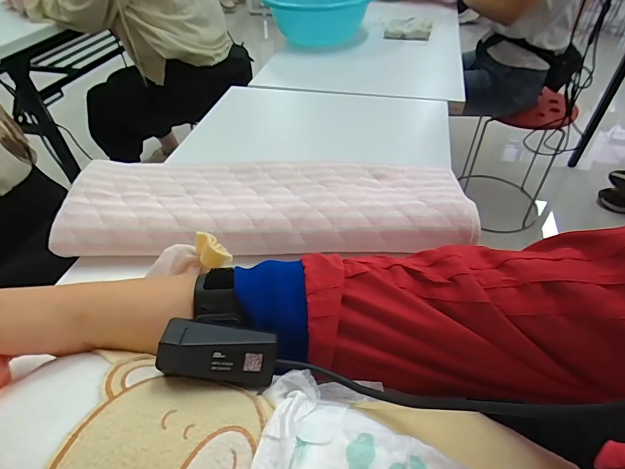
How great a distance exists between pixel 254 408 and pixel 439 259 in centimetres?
16.1

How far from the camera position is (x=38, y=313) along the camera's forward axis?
238mm

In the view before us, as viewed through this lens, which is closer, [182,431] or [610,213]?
[182,431]

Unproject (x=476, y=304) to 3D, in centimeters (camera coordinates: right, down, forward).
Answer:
(10.4, 4.4, 24.0)

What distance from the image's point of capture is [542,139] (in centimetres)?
128.3

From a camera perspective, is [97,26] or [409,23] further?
[97,26]

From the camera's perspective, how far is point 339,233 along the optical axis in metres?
0.380

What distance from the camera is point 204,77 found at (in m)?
1.173

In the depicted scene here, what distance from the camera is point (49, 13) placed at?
105.9cm

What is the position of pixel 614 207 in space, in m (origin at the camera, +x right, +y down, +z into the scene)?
(1.260, -0.114, 1.583)

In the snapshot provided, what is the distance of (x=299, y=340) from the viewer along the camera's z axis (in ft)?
0.842

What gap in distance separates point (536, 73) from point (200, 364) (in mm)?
1369

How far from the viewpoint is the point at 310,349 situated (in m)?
0.257

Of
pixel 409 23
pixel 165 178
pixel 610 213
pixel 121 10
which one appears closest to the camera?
pixel 165 178

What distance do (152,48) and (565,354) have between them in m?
1.215

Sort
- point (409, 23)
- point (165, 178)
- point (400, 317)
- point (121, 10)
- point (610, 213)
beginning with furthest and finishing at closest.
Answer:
point (610, 213) → point (121, 10) → point (409, 23) → point (165, 178) → point (400, 317)

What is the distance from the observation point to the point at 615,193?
5.164 feet

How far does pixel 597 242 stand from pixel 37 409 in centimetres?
32.7

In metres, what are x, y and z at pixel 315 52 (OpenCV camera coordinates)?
(0.006, -0.409, 0.853)

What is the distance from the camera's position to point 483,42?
1251 mm

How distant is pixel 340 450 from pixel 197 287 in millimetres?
141

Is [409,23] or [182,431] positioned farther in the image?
[409,23]

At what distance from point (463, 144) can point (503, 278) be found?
137.3 cm
